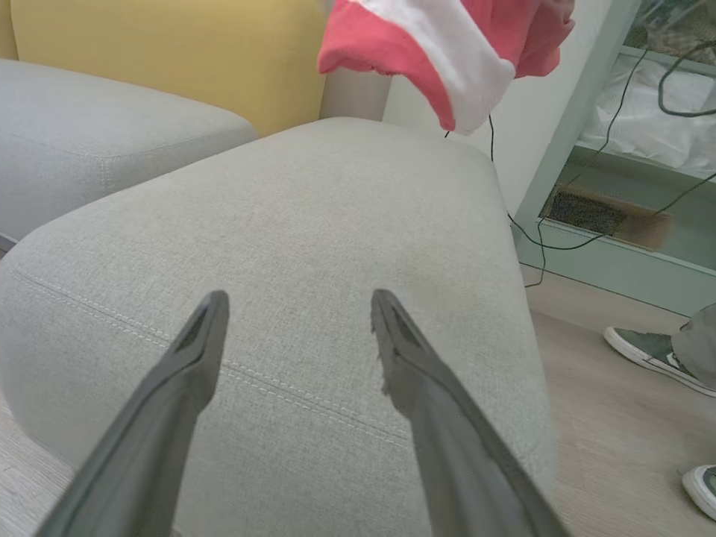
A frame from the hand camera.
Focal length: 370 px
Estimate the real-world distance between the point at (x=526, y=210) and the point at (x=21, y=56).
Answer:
I'd say 195.2cm.
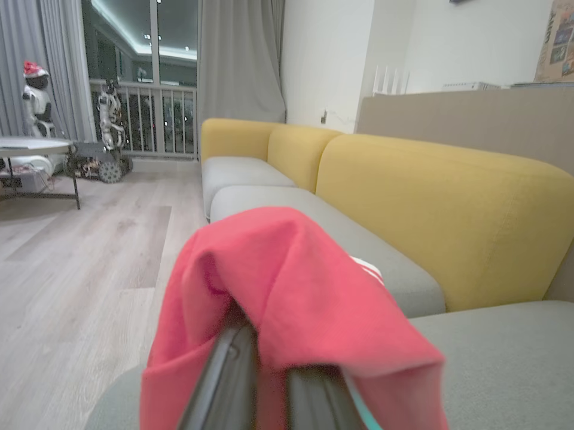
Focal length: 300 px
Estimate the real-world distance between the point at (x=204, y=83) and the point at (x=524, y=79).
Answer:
I'd say 294.1cm.
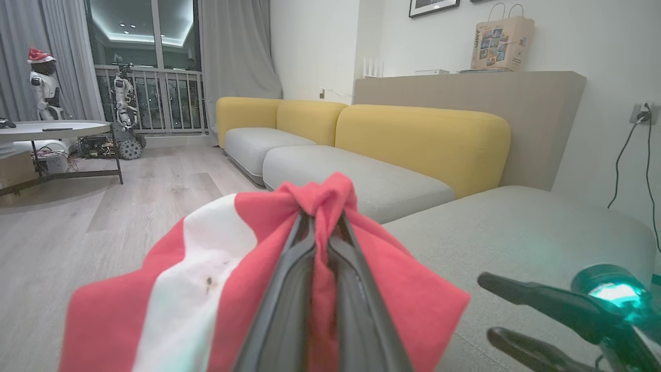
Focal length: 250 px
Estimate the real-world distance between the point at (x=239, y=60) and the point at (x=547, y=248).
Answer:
I'd say 366.8cm.
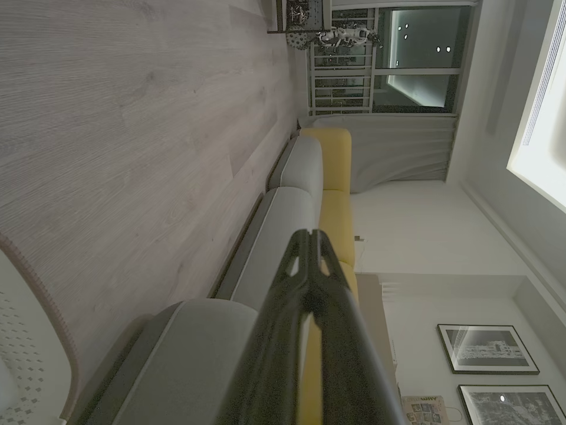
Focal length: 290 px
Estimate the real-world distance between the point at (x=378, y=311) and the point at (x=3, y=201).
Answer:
I'd say 213.8cm.
